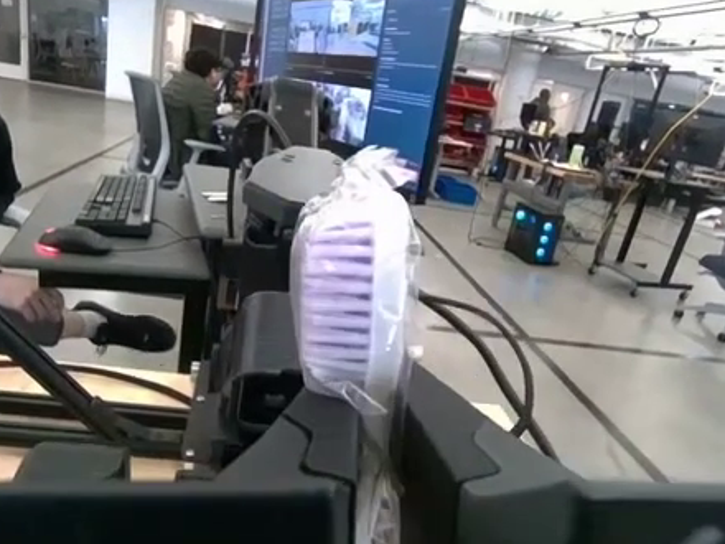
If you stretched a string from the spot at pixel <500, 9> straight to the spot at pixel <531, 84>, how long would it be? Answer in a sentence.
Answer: Measured in 3D, the distance from the spot at pixel <500, 9> to the spot at pixel <531, 84> is 0.8m.
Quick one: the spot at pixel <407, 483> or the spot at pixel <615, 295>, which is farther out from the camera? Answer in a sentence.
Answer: Out of the spot at pixel <615, 295> and the spot at pixel <407, 483>, the one further from the camera is the spot at pixel <615, 295>.
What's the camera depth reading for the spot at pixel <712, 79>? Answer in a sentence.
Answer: The range from the camera to the spot at pixel <712, 79> is 4.8m.
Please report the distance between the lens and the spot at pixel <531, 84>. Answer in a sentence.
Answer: The spot at pixel <531, 84> has a depth from the camera of 5.4m.
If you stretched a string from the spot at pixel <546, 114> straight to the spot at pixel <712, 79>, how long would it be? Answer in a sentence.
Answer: The segment joining the spot at pixel <546, 114> and the spot at pixel <712, 79> has a length of 1.3m.
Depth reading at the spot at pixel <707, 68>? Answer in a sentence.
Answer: The spot at pixel <707, 68> appears at a camera distance of 4.8m.
